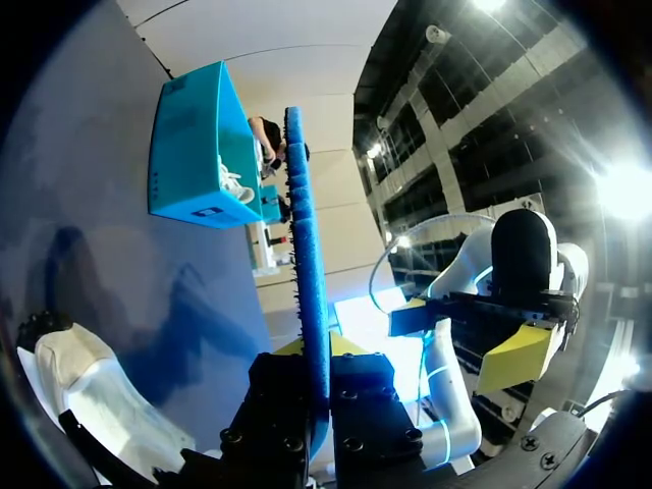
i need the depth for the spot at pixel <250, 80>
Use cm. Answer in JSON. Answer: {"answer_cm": 150.4}
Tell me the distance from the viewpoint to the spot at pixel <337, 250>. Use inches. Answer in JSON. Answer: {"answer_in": 92.3}
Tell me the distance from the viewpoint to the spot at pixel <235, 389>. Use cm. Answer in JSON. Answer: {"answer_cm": 43.0}
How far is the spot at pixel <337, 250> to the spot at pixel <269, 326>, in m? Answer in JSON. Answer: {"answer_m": 1.089}
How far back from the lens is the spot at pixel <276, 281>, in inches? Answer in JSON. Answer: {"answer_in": 87.2}
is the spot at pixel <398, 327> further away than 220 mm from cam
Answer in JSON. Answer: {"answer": false}
